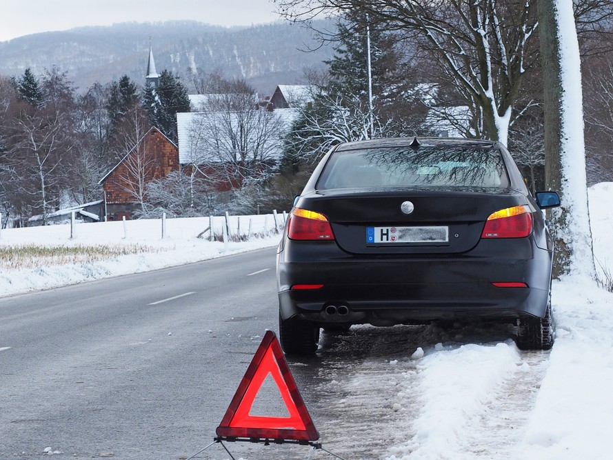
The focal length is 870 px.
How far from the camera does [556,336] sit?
7.13 meters

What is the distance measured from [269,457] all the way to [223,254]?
2409 cm

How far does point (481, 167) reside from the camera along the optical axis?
668 centimetres

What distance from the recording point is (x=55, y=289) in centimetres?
1610

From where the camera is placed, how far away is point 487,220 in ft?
19.8

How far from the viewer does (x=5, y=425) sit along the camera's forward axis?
5036mm

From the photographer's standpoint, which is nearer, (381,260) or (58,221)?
(381,260)

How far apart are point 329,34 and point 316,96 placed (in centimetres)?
4196

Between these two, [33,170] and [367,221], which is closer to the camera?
[367,221]

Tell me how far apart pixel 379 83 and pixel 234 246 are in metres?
31.0

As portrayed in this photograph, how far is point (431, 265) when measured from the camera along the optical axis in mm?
5996

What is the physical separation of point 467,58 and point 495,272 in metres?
15.3

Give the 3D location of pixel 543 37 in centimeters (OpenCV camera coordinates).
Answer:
(302, -245, 1107)

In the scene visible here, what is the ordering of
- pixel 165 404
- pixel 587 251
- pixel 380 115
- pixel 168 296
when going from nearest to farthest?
pixel 165 404 < pixel 587 251 < pixel 168 296 < pixel 380 115

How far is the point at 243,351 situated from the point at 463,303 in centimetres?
238

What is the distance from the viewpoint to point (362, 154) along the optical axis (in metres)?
7.02

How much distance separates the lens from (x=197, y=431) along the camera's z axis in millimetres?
4820

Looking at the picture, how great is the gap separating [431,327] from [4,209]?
7312cm

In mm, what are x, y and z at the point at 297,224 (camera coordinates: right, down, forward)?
(-64, -40, 6266)

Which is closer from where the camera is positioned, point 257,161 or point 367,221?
point 367,221

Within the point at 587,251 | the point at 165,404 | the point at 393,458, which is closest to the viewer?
the point at 393,458

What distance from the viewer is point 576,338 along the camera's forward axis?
22.8ft

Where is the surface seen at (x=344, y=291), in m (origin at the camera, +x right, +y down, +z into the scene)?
(0.27, 0.43, 6.10)
